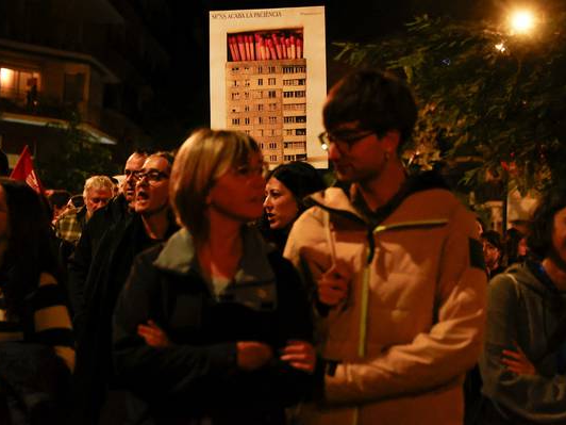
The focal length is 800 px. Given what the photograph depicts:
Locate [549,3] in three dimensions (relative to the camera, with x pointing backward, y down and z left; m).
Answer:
(-10.36, -2.70, -3.46)

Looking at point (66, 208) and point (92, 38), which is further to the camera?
point (92, 38)

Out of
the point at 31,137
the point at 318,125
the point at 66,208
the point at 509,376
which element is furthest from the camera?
the point at 31,137

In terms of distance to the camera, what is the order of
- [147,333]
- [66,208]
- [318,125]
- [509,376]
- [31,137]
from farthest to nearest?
[31,137], [66,208], [318,125], [509,376], [147,333]

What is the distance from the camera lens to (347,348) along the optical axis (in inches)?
116

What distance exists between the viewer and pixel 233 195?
2.91 meters

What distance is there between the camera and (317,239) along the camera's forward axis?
3.08 metres

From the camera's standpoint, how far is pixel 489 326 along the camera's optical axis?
377 cm

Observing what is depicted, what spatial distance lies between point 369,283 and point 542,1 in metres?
8.62

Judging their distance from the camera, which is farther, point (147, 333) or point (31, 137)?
point (31, 137)

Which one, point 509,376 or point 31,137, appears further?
point 31,137

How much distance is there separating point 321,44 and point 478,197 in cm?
525

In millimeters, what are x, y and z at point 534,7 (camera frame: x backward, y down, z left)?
(-10471, -2677, -3297)

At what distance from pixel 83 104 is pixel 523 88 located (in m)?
36.6

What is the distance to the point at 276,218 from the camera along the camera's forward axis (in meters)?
5.58

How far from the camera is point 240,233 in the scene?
300 cm

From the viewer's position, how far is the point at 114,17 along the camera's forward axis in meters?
48.5

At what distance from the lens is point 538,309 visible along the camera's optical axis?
378 cm

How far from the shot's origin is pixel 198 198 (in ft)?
9.49

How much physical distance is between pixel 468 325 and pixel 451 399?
306 millimetres

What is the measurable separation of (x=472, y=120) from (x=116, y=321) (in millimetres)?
9063

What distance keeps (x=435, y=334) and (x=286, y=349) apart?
550 millimetres

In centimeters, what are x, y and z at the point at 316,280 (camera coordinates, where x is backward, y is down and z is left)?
(-305, 26, -13)
